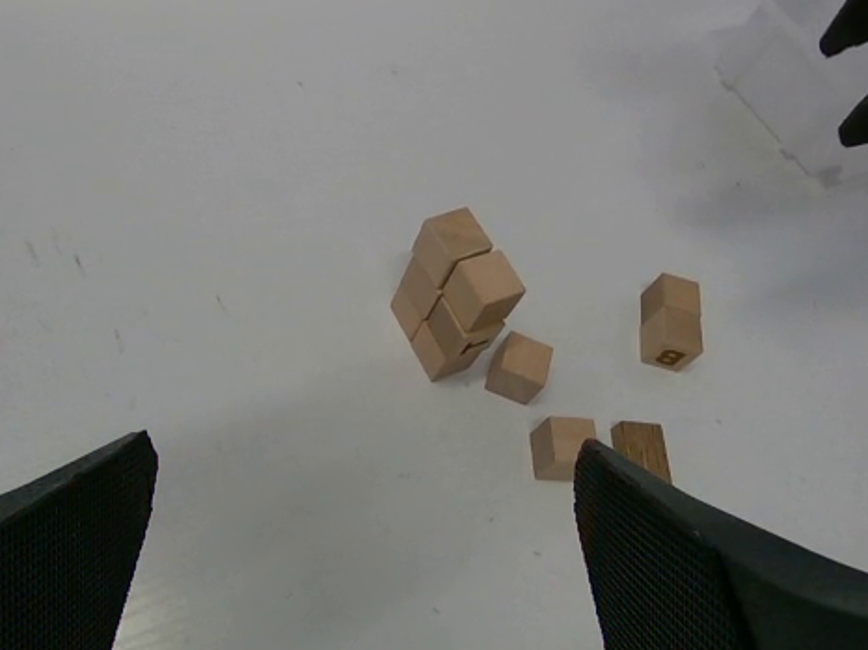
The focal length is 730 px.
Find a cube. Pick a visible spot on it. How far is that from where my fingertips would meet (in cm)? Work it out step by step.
Where the fingertips would meet: pixel (359, 449), depth ≈ 14.9 cm
Cube: pixel (485, 287), depth ≈ 39.4 cm
Ahead = object depth − fingertip depth = 39.4 − 14.9 = 24.5 cm
Right of the fingertips ≈ 5.8 cm
Down from the fingertips ≈ -5.8 cm
Total distance = √(ahead² + right² + down²) = √(24.5² + 5.8² + (-5.8)²) = 25.8 cm
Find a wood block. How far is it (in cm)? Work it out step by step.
Pixel: (516, 375)
Opposite edges: (508, 397), (531, 340)
Apparent size = √((531 − 508)² + (397 − 340)²) = 61 px
Actual size ≈ 3.9 cm
Depth = focal length × actual size ÷ apparent size = 730 × 3.9 ÷ 61 = 46.7 cm
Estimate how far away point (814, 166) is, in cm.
65.4
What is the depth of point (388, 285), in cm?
48.8
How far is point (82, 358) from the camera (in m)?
0.412
